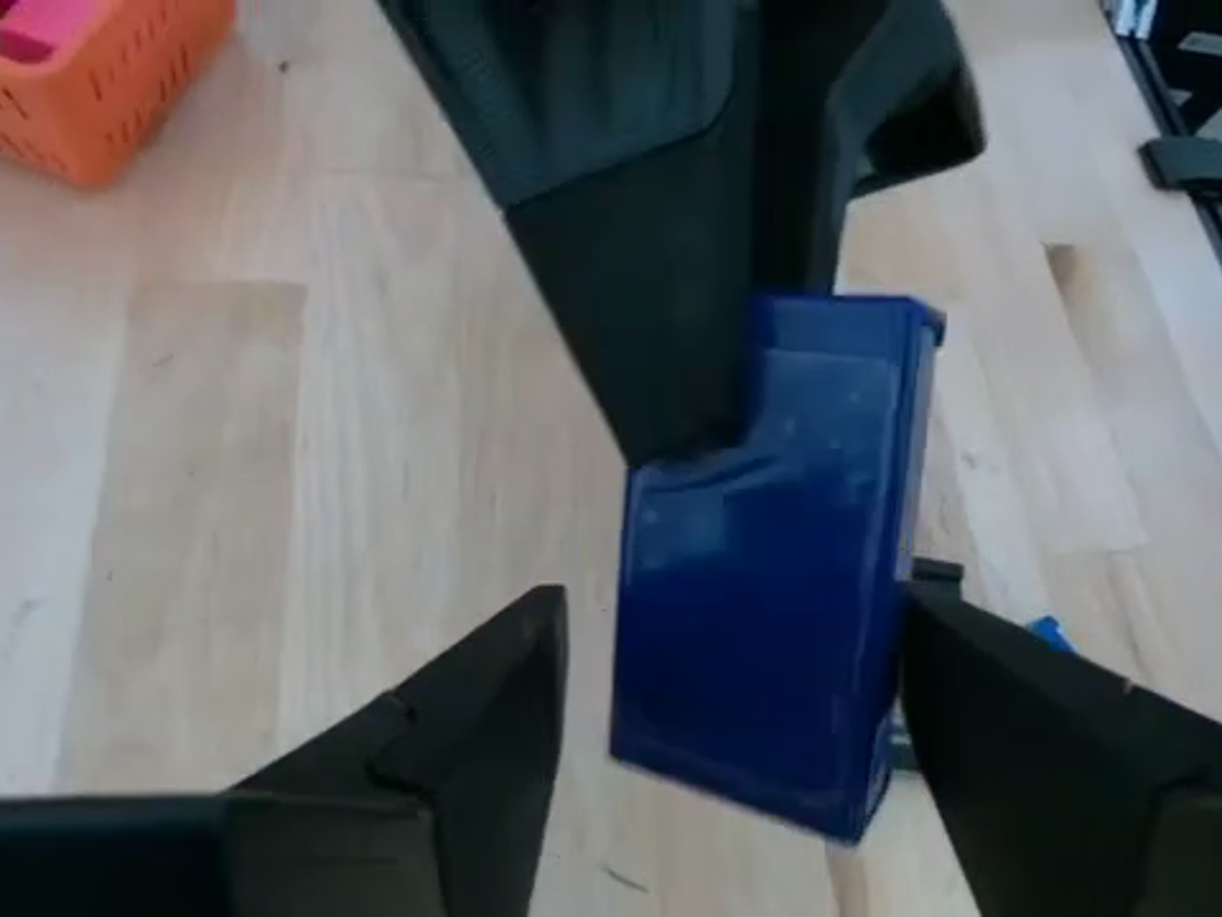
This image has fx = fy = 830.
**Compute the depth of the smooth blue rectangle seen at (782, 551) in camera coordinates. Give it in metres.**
The camera is 0.090 m from the smooth blue rectangle seen at (782, 551).

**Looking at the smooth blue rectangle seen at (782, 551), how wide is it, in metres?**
Best guess: 0.031 m.

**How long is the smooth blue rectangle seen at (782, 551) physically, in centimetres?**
Somewhere around 5.7 cm.

